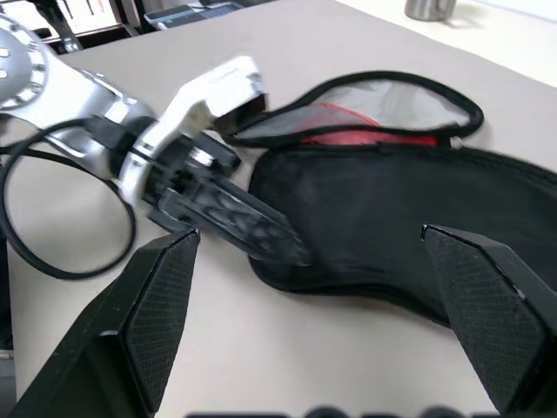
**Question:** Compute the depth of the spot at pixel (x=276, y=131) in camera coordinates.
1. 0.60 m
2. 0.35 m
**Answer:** 2

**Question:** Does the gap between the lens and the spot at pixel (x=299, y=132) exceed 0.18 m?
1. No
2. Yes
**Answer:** 2

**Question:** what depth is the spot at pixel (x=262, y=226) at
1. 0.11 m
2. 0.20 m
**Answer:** 2

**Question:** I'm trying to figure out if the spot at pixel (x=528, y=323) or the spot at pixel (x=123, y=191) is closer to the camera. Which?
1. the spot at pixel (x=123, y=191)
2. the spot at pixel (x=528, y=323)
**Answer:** 2

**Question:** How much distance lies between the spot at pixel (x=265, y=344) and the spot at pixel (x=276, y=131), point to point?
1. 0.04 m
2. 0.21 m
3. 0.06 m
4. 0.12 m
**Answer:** 2

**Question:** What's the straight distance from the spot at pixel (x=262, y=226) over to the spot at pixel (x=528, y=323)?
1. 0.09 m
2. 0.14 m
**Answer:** 2

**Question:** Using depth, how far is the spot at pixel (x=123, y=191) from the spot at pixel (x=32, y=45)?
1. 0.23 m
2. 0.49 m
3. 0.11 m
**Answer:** 3

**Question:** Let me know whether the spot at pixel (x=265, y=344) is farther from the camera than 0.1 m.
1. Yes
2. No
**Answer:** 1

